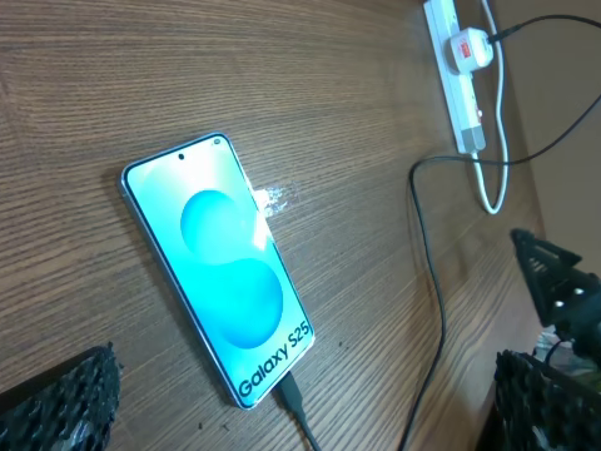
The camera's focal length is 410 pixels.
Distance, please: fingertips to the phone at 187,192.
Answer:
5.7 in, roughly.
